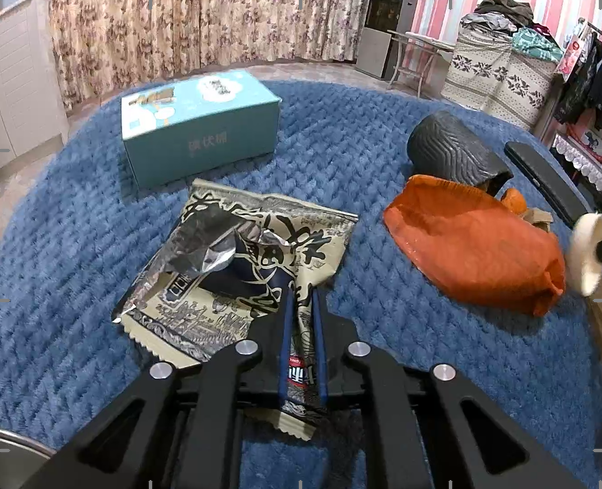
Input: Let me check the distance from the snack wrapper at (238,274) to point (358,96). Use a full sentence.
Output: The actual distance between the snack wrapper at (238,274) and point (358,96) is close to 10.8 inches.
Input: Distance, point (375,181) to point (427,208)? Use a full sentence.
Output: The Euclidean distance from point (375,181) to point (427,208) measures 2.1 inches.
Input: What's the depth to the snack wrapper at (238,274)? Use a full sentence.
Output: From the viewpoint of this photo, the snack wrapper at (238,274) is 4.3 inches away.
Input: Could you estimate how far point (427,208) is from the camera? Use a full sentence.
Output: The camera is separated from point (427,208) by 6.2 inches.
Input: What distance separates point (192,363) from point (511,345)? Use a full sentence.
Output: Point (192,363) and point (511,345) are 6.6 inches apart.
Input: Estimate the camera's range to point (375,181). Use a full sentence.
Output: The photo places point (375,181) at a depth of 7.9 inches.
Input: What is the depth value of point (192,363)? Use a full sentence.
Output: The distance between the lens and point (192,363) is 3.6 inches.
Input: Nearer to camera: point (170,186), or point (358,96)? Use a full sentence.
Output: Comparing point (170,186) and point (358,96), the smaller distance from the camera belongs to point (170,186).
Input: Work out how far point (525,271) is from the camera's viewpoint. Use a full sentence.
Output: The camera sees point (525,271) at a depth of 4.5 inches.
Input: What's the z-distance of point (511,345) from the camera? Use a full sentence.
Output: Point (511,345) is at a depth of 4.7 inches.
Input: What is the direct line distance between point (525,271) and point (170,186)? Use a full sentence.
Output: In the real scene, point (525,271) and point (170,186) are separated by 8.9 inches, point to point.
